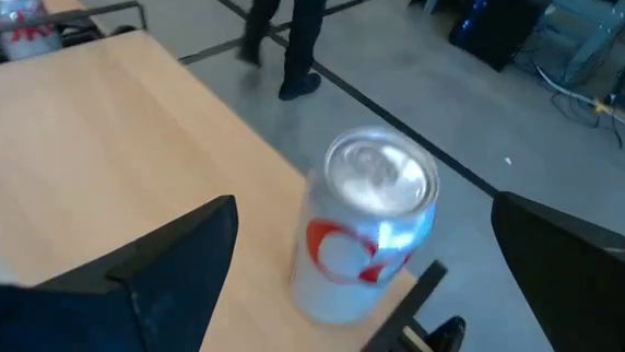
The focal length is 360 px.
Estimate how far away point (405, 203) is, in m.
0.16
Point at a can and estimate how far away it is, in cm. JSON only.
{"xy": [373, 186], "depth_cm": 16.0}
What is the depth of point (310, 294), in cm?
21.2
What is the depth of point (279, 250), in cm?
26.5
